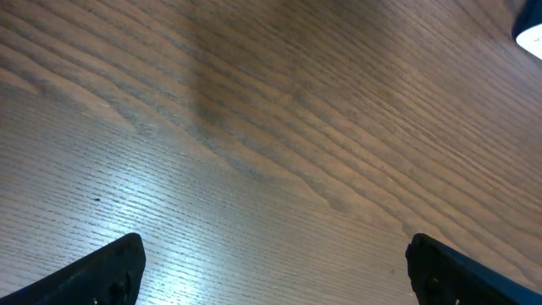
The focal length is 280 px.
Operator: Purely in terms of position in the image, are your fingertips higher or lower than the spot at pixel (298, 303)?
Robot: higher
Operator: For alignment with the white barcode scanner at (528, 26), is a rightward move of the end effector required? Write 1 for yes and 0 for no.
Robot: 1
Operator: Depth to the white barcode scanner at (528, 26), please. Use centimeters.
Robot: 22.9 cm
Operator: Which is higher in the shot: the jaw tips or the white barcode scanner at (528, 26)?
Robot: the white barcode scanner at (528, 26)
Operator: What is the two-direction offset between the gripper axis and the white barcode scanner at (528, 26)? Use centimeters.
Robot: right by 21.4 cm / up by 6.7 cm
